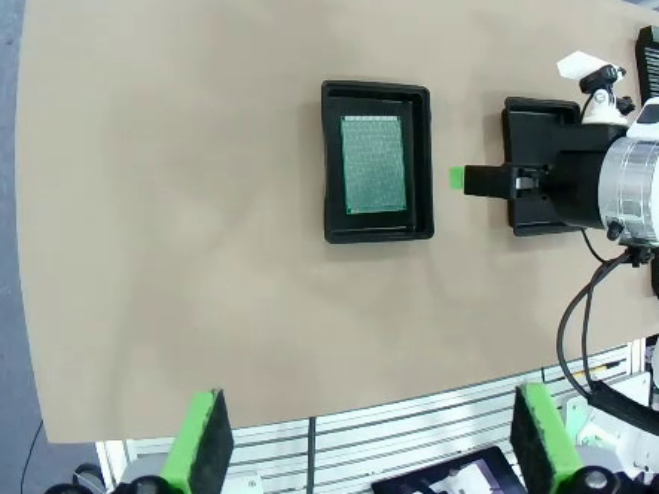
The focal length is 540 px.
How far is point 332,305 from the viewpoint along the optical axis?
0.648 metres

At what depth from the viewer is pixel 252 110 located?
0.607 metres

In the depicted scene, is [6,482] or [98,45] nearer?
[98,45]

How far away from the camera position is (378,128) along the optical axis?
65.2 cm

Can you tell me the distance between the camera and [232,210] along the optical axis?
60.8 cm

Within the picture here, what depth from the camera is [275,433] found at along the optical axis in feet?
2.536

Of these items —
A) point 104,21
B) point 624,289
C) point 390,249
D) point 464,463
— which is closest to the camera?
point 104,21

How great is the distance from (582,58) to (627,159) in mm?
104

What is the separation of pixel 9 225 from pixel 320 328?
1.090m

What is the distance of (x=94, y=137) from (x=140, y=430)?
341 millimetres

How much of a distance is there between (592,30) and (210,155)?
636mm

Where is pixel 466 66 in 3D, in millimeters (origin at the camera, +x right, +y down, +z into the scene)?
(184, -247, 686)

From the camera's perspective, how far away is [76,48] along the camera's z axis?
1.780ft

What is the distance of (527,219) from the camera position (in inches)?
28.45

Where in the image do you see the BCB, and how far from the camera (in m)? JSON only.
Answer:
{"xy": [374, 161], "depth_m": 0.653}

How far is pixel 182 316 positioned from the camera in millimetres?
596

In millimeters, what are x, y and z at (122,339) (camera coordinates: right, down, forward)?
(-237, 106, 578)

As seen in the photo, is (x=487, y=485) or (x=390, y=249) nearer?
(x=390, y=249)
